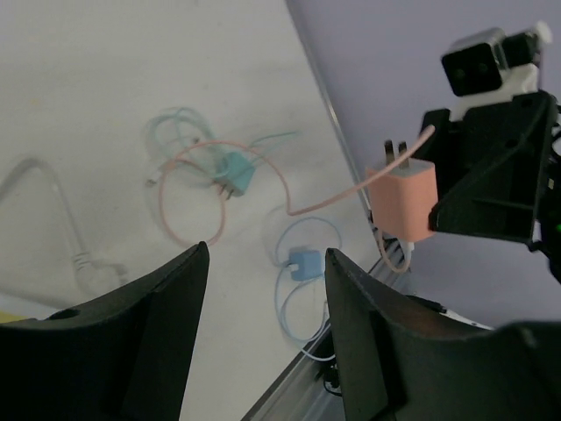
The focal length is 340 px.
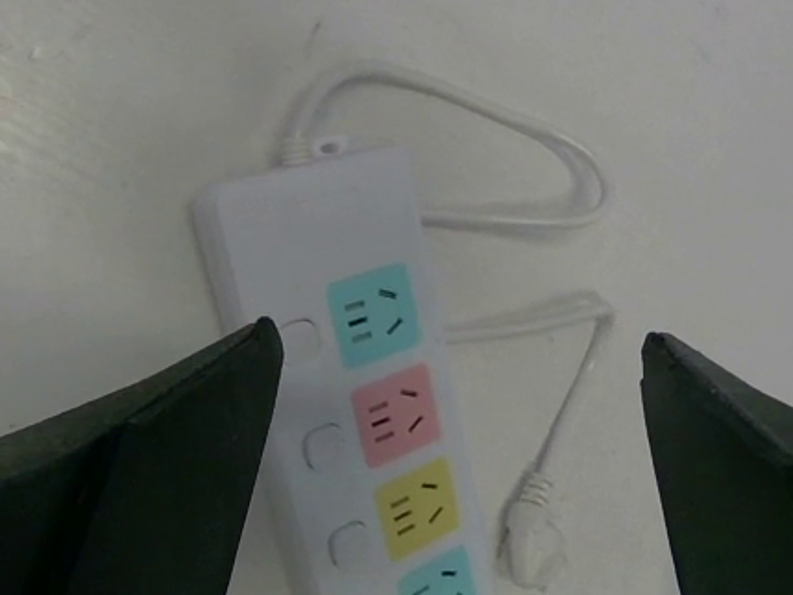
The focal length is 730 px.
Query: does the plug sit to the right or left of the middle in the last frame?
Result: right
